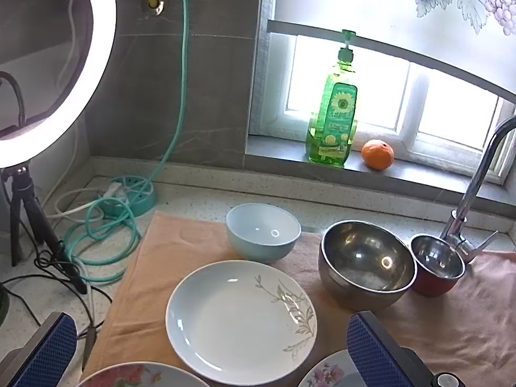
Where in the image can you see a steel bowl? (366,265)
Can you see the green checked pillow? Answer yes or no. no
